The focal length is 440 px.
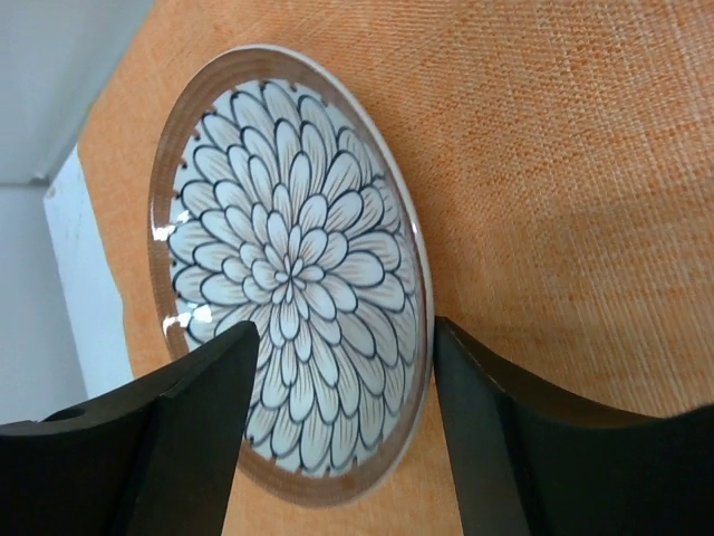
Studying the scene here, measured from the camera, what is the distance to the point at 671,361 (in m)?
0.120

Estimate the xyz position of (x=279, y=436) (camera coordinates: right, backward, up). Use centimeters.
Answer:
(-4.2, -23.2, -8.7)

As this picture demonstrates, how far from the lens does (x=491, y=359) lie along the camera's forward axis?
0.340ft

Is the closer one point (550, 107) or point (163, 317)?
point (550, 107)

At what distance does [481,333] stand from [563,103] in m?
0.080

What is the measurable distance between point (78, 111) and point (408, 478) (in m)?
0.473

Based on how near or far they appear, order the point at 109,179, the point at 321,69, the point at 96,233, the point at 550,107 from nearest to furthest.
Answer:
the point at 550,107 < the point at 321,69 < the point at 109,179 < the point at 96,233

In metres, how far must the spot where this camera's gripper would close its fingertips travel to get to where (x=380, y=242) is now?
0.045

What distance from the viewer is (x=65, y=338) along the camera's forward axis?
2.068 ft

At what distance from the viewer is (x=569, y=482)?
0.055 m

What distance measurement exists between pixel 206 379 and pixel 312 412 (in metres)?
0.132

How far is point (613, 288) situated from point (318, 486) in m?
0.148

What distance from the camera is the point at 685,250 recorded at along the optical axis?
114 millimetres

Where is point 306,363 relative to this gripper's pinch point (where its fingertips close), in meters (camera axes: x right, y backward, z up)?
(-0.022, -0.079, -0.028)

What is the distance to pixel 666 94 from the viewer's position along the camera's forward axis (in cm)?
11.1

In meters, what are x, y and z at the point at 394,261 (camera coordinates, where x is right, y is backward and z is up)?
(0.014, -0.173, 0.004)

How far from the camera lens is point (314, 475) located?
0.204 metres

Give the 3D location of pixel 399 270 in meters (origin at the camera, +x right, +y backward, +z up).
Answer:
(0.016, -0.171, 0.000)

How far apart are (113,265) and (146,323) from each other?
0.195 ft

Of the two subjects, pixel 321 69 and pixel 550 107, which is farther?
pixel 321 69

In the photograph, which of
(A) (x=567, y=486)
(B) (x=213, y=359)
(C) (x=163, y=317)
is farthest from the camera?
(C) (x=163, y=317)

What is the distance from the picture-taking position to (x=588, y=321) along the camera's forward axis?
0.437 feet

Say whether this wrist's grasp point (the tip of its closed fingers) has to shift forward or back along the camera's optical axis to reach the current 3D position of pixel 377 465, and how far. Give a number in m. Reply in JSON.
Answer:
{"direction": "forward", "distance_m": 0.022}

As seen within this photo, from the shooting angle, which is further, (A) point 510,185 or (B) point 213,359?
(A) point 510,185

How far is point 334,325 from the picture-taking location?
0.210 meters

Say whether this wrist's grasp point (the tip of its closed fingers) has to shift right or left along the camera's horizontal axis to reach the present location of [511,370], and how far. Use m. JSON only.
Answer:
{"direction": "right", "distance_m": 0.039}

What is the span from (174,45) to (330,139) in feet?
0.508
